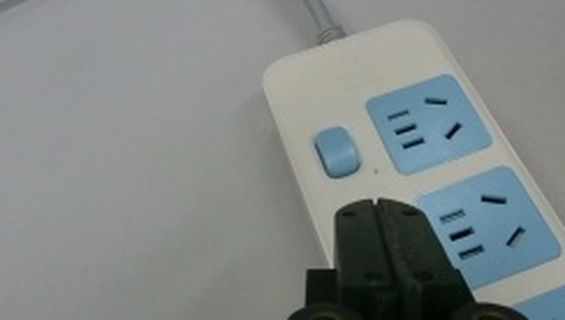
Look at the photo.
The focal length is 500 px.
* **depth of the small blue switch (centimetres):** 16.9
